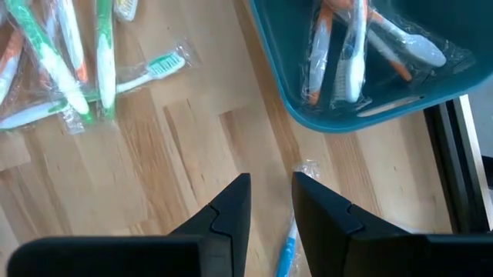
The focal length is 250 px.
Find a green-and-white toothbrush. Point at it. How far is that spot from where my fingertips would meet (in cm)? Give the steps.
Where the fingertips would meet: pixel (275, 180), depth ≈ 10.9 cm
Green-and-white toothbrush: pixel (50, 58), depth ≈ 19.9 cm
Forward = object depth − fingertip depth = 19.9 − 10.9 = 9.0 cm
Right of the fingertips ≈ -17.3 cm
Down from the fingertips ≈ -8.4 cm
Distance = √(forward² + right² + down²) = √(9.0² + (-17.3)² + (-8.4)²) = 21.2 cm
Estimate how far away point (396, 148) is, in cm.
23.5
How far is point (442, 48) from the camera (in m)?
0.176
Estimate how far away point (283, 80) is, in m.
0.219
